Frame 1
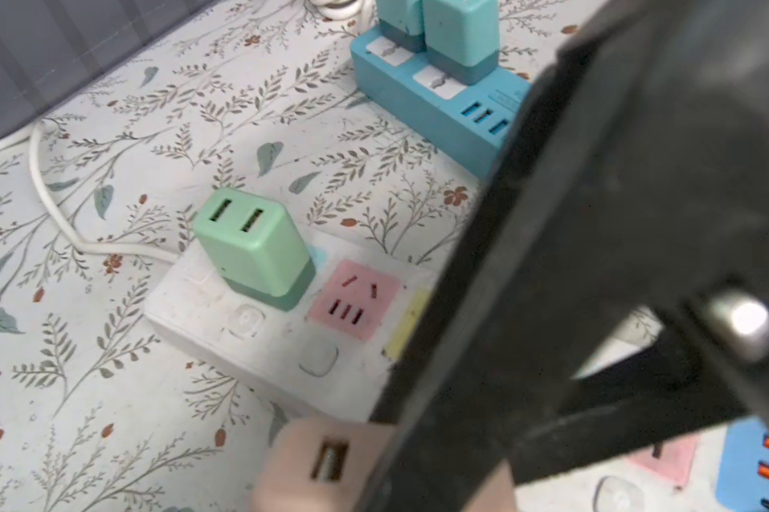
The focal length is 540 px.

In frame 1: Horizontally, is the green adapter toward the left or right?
Left
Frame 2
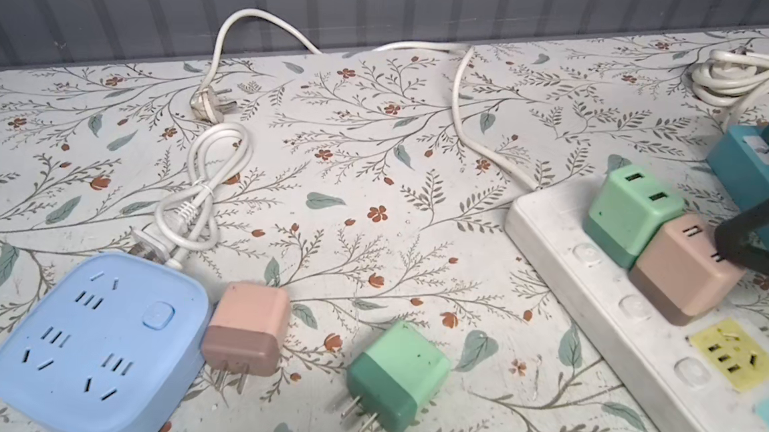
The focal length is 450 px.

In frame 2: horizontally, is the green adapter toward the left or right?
Right
